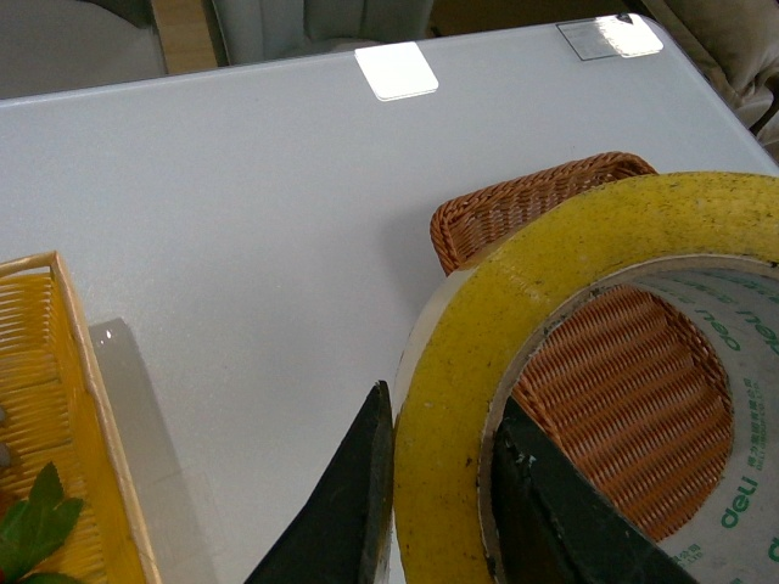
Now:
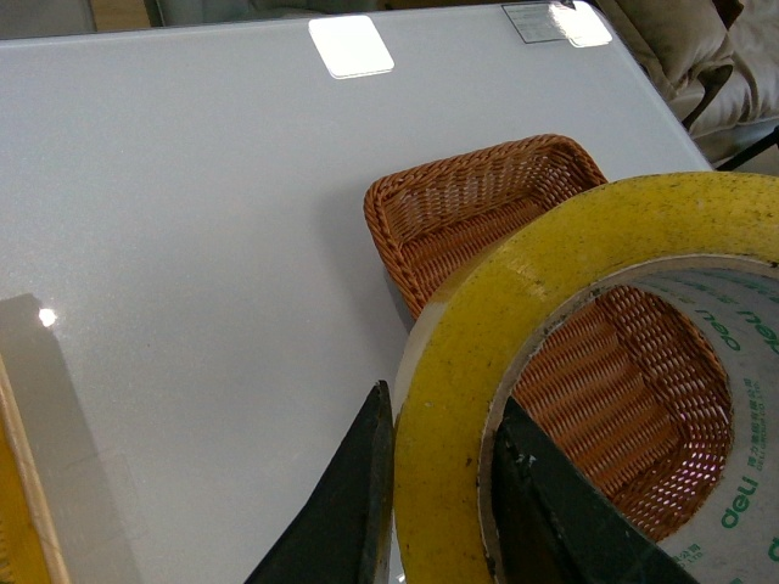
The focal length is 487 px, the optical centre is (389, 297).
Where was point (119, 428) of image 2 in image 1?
[200, 447]
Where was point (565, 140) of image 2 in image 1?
[630, 157]
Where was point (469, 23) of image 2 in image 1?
[524, 44]
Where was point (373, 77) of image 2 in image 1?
[427, 104]
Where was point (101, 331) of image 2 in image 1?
[183, 353]
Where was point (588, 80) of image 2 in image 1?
[648, 95]
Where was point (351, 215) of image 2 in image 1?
[414, 238]
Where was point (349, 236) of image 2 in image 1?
[414, 259]
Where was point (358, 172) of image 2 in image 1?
[420, 195]
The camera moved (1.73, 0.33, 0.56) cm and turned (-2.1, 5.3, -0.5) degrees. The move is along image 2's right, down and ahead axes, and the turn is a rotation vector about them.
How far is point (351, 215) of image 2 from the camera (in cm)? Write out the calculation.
In image 1: (414, 238)
Lens distortion: small
Without the rotation = (414, 238) rotated by (2.1, -5.3, 0.5) degrees = (370, 220)
Shift in x = 370 - 351 = 19 px
Pixels from centre = 370 - 389 = -19 px
Depth = (focal length · move right - pixels from centre · move ahead) / shift = (487 · 1.73 - (-19) · 0.56) / 19 = (842.51 - (-10.64)) / 19 = 853.15 / 19 = 44.9 cm
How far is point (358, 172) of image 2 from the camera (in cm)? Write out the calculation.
In image 1: (420, 195)
Lens distortion: small
Without the rotation = (420, 195) rotated by (2.1, -5.3, 0.5) degrees = (376, 176)
Shift in x = 376 - 358 = 18 px
Pixels from centre = 376 - 389 = -13 px
Depth = (focal length · move right - pixels from centre · move ahead) / shift = (487 · 1.73 - (-13) · 0.56) / 18 = (842.51 - (-7.28)) / 18 = 849.79 / 18 = 47.2 cm
